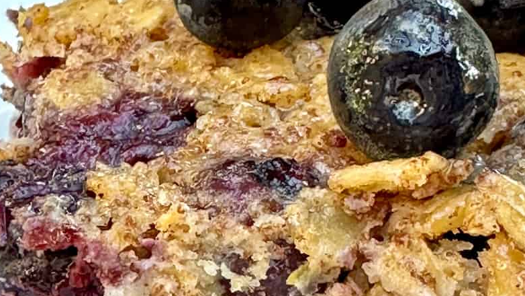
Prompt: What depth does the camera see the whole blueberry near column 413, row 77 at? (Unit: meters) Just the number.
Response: 0.145

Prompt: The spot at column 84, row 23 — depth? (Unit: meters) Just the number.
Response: 0.181

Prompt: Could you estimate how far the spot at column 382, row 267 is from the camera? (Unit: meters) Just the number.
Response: 0.147

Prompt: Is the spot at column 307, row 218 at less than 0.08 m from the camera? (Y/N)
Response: N

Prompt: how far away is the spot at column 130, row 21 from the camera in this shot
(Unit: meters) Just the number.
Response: 0.180

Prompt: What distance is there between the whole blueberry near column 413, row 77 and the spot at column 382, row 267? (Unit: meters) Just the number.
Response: 0.016

